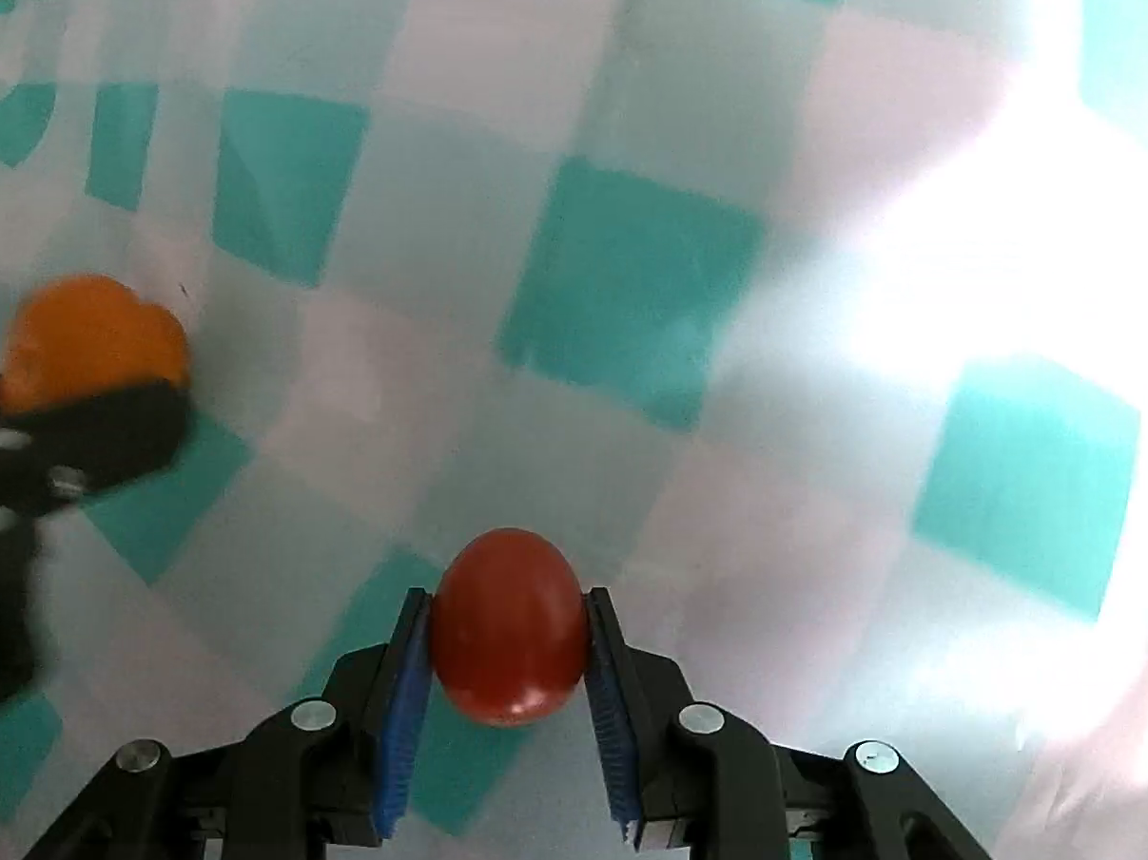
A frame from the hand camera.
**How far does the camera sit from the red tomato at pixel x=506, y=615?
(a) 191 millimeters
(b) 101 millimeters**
b

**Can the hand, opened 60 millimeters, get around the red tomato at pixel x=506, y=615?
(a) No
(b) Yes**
b

